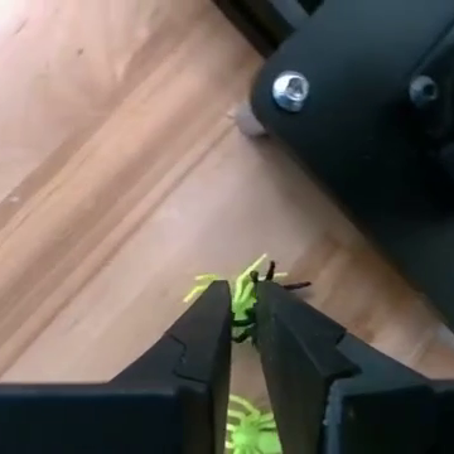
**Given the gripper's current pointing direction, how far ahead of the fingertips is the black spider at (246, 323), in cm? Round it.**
Approximately 1 cm.

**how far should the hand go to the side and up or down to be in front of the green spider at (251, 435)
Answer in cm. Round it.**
Right by 0 cm, down by 5 cm.

